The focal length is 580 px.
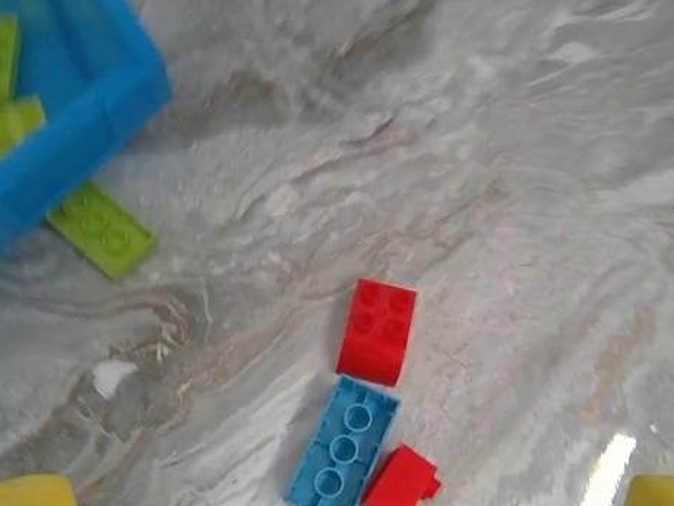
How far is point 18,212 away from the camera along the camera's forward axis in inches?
11.09

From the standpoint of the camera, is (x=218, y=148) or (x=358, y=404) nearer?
(x=358, y=404)

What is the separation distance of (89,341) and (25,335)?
0.033 metres

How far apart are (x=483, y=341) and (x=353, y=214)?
103 mm

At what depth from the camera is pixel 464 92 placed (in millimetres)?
383

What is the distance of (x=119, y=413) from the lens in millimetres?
278

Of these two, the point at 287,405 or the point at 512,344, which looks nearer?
the point at 287,405

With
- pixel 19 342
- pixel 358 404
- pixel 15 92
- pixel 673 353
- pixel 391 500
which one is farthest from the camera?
pixel 15 92

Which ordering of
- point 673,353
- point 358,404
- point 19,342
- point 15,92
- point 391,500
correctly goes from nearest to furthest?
point 391,500 → point 358,404 → point 19,342 → point 673,353 → point 15,92

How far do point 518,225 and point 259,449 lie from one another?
0.195 m

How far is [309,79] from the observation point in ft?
1.244

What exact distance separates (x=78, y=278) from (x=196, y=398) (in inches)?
3.69

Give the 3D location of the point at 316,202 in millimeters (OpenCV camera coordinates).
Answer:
(-12, -29, 339)

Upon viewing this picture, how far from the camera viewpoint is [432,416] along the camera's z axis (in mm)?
288

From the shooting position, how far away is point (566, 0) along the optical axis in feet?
1.406

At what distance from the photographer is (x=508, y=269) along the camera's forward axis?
32.8 centimetres

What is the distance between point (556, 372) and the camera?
303 mm

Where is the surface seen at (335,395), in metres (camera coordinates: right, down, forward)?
(-0.001, 0.067, 0.266)

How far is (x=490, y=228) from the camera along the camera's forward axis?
339 millimetres

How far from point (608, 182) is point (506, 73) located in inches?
3.93

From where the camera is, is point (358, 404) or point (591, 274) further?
point (591, 274)

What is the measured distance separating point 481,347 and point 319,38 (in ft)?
0.761

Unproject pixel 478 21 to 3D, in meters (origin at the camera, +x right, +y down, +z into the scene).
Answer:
(0.100, -0.162, 0.413)
